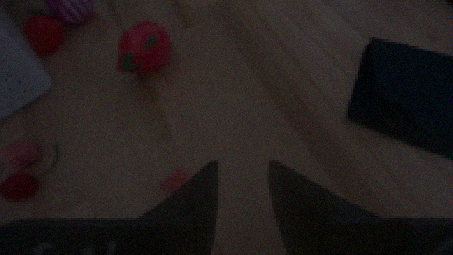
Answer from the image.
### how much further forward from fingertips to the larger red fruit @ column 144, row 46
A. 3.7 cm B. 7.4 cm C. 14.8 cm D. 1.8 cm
C

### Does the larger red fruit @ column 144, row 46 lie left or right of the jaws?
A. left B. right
A

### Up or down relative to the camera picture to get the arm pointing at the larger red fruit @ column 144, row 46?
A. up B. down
A

